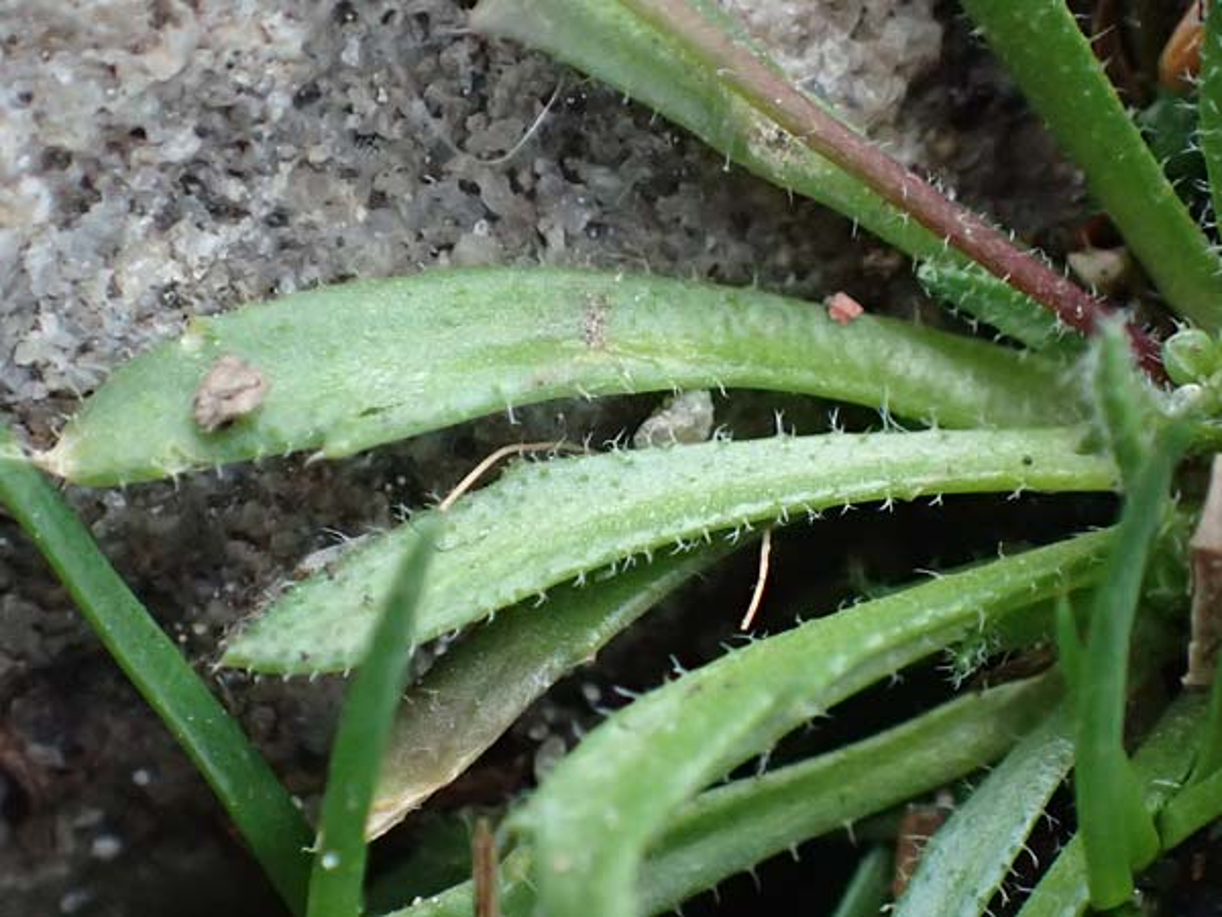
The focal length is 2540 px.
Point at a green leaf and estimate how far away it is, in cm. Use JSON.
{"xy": [522, 359], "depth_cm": 6.1}
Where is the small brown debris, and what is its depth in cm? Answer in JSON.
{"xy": [758, 581], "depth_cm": 6.4}
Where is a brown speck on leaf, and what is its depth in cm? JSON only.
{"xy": [229, 394], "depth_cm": 5.8}
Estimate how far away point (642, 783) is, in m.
0.048
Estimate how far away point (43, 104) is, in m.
0.060
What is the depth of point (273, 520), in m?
0.064
